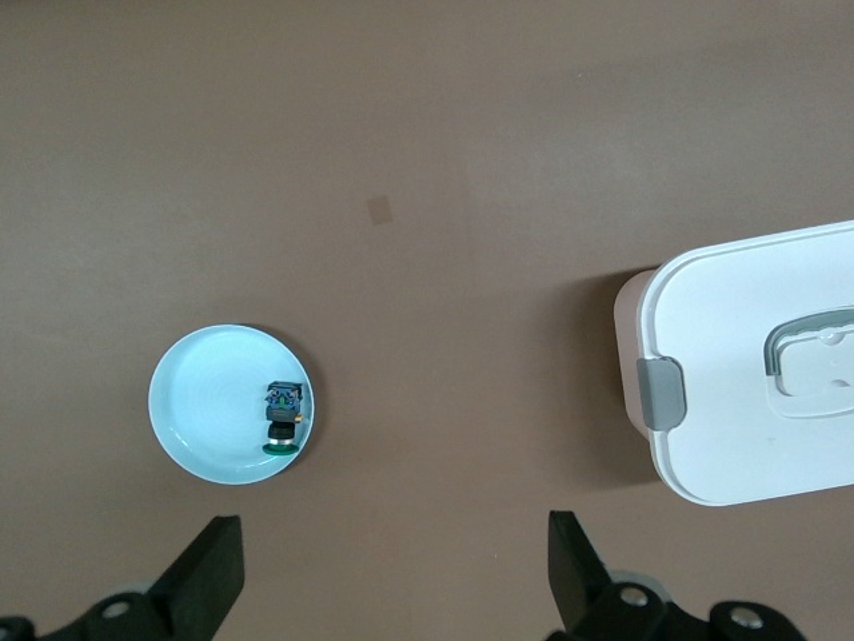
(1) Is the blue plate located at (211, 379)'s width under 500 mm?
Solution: Yes
